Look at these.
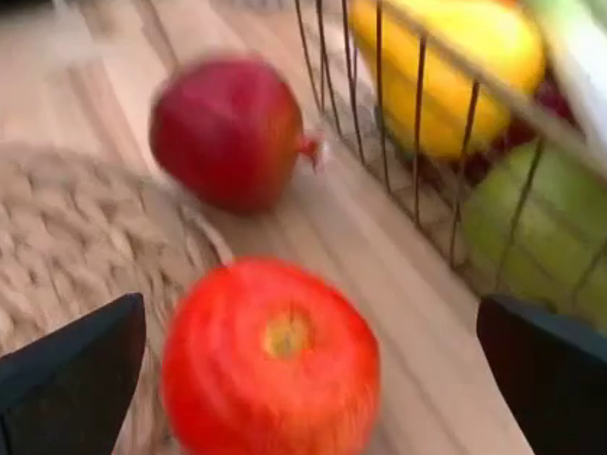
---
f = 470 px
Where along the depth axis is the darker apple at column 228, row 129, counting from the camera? about 216 mm
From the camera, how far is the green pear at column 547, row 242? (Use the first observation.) about 185 mm
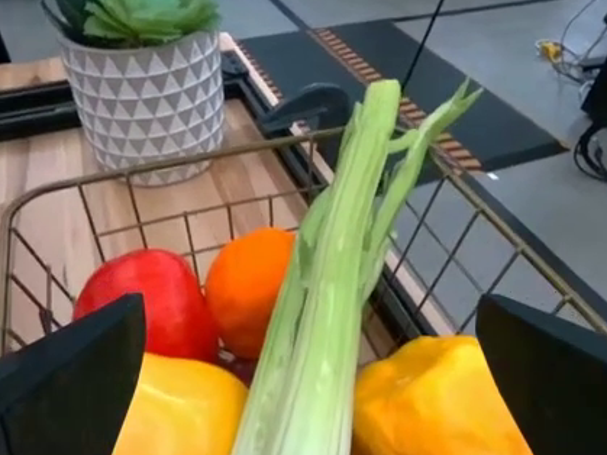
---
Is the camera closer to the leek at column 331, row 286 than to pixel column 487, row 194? yes
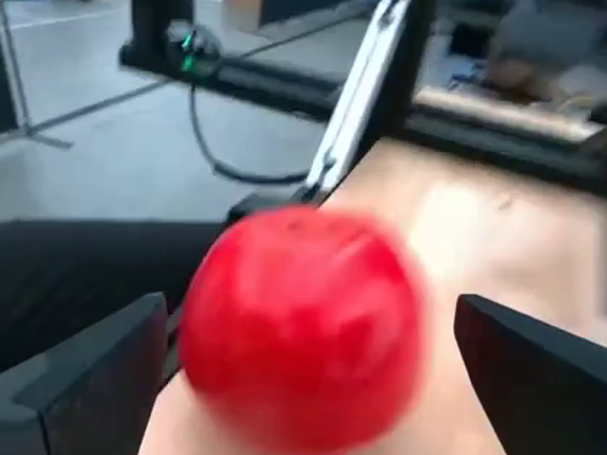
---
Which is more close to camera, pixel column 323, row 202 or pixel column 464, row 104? pixel column 323, row 202
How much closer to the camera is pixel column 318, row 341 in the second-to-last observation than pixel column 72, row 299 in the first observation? 48 mm
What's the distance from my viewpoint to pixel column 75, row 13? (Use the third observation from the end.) about 423 mm
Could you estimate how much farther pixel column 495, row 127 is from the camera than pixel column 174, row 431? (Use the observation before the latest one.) about 1842 mm
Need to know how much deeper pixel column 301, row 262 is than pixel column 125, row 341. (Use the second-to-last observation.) about 115 mm
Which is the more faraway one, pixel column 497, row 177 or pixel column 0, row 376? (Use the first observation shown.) pixel column 497, row 177
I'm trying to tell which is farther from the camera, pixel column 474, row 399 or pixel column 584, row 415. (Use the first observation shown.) pixel column 474, row 399
